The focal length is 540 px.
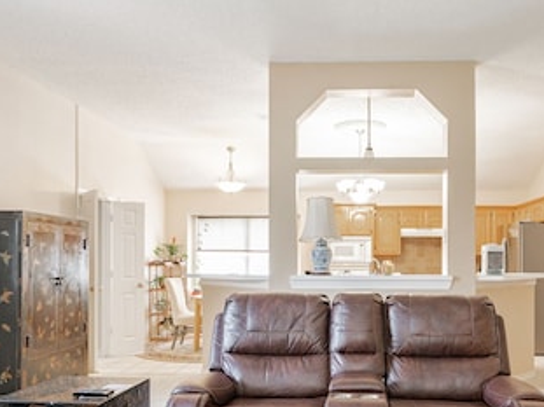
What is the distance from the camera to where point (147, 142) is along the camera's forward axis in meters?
8.33

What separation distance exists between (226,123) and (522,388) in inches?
203

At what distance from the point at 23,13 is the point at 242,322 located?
2.75 m

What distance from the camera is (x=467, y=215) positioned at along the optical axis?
180 inches

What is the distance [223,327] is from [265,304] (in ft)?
0.92

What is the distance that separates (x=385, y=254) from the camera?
30.3ft

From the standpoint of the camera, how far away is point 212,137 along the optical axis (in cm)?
775

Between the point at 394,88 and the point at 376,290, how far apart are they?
1.78 meters

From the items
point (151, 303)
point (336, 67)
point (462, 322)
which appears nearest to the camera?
point (462, 322)

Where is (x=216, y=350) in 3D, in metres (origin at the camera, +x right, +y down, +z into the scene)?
(-0.32, 0.86, 3.11)

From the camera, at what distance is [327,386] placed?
2.89 metres

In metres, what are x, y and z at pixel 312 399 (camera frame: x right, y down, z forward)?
(0.22, 1.07, 2.83)

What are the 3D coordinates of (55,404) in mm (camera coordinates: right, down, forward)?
(-987, 934, 2520)

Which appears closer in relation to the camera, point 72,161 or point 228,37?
point 228,37

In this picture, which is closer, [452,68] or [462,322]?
[462,322]

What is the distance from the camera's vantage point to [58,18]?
4.23 meters

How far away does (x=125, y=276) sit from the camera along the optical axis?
289 inches

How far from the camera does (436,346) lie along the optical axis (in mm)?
2916

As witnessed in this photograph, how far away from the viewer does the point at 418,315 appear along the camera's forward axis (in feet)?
9.90

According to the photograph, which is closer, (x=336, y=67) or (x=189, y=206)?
(x=336, y=67)

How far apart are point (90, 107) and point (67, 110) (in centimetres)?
33

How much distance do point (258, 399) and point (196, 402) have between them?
0.43 metres

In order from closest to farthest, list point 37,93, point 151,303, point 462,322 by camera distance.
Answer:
1. point 462,322
2. point 37,93
3. point 151,303
